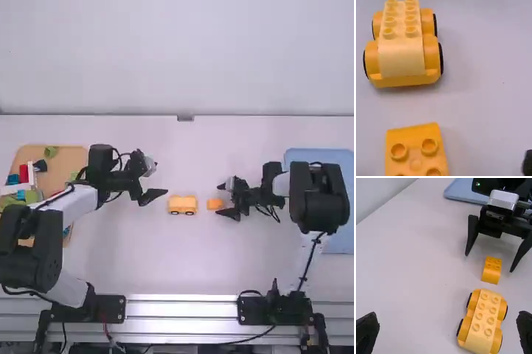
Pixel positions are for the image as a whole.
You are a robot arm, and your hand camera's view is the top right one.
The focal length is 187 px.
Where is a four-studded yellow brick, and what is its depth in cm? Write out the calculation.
Pixel: (419, 168)
Endpoints: (385, 164), (447, 164)
Apparent size = 447 - 385 = 62 px
Actual size ≈ 3.2 cm
Depth = focal length · actual size / apparent size = 187 · 3.2 / 62 = 9.7 cm
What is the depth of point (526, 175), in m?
0.082
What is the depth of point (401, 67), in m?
0.134
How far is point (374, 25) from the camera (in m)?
0.168
